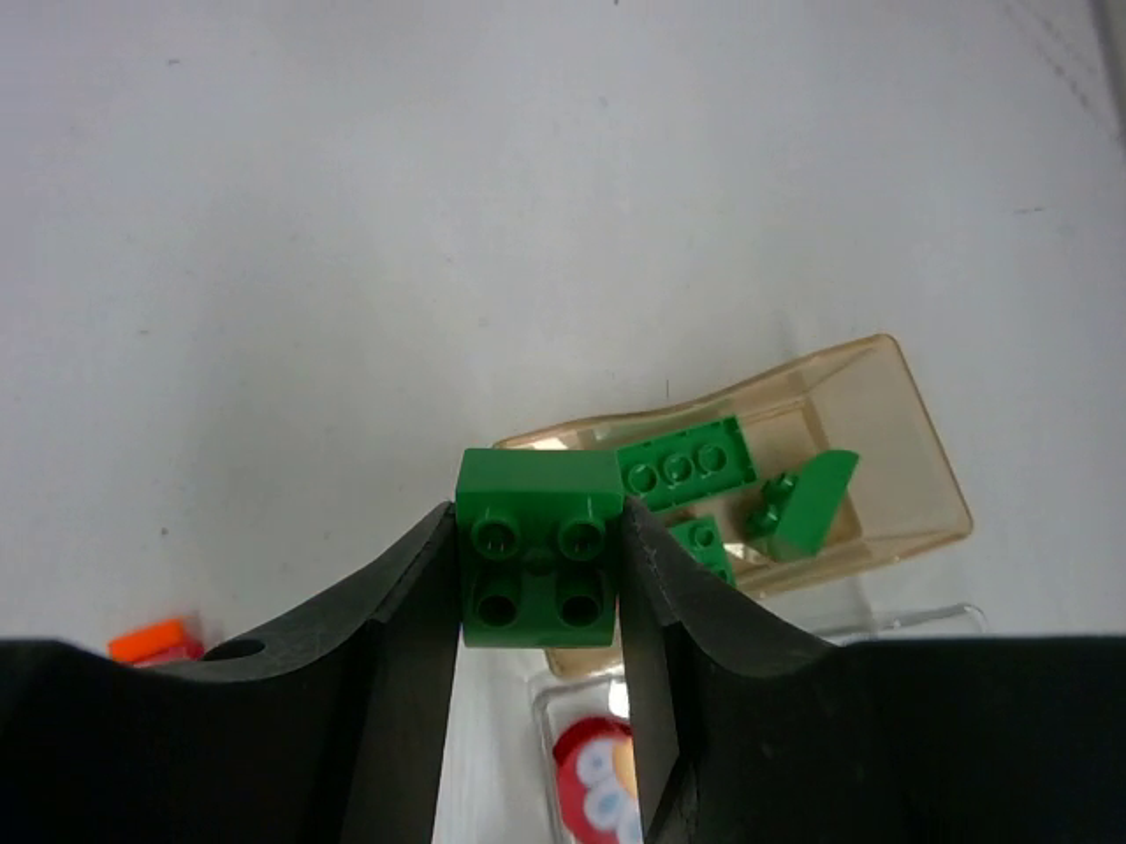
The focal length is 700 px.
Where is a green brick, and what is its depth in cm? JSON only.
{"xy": [537, 510], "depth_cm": 13.2}
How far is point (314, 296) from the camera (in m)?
0.303
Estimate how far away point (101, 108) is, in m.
0.310
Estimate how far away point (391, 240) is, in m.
0.313
